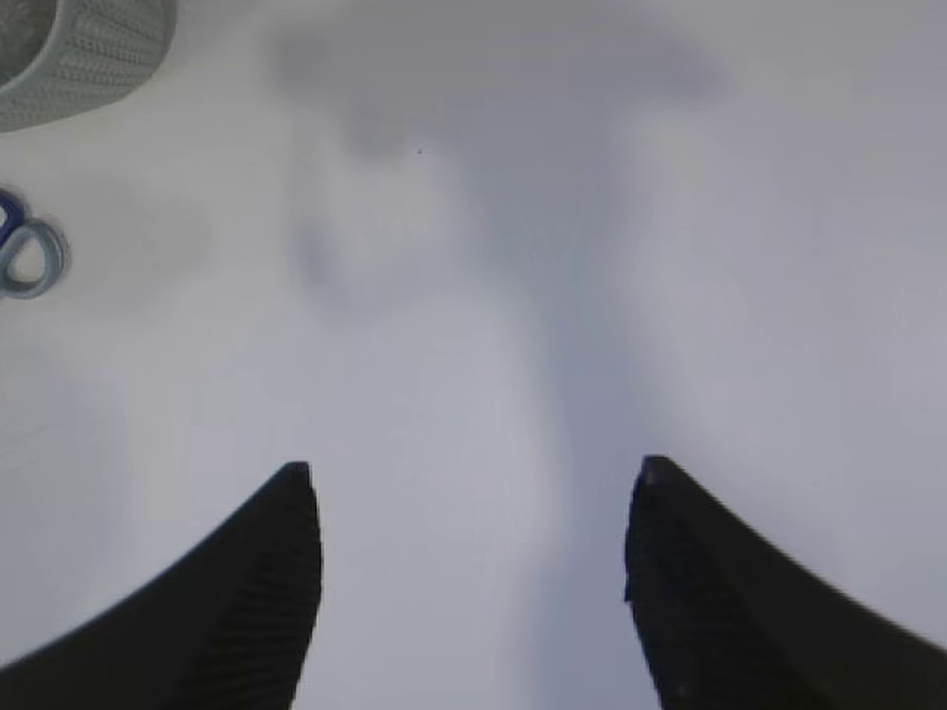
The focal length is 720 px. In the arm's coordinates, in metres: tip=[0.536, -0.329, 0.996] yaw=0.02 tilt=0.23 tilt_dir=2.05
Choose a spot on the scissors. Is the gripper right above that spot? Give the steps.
Scissors: pixel (18, 230)
Spot straight below the gripper: (507, 286)
Error right in the picture ≈ -0.211 m
Error up in the picture ≈ 0.023 m
Picture right, in the arm's axes = (cos(yaw), sin(yaw)) = (cos(0.02), sin(0.02)) = (1.000, 0.020)
Picture up, in the arm's axes = (-sin(yaw), cos(yaw)) = (-0.020, 1.000)
Move = error right × picture right + error up × picture up = -0.211 × (1.000, 0.020) + 0.023 × (-0.020, 1.000) = (-0.211, 0.019) m
Target = tip + move = (0.536, -0.329) + (-0.211, 0.019) = (0.325, -0.310) m
Distance to move = √((-0.211)² + 0.019²) = 0.212 m
Lined up (within 0.02 m)? 0.212 ≥ 0.02, so no
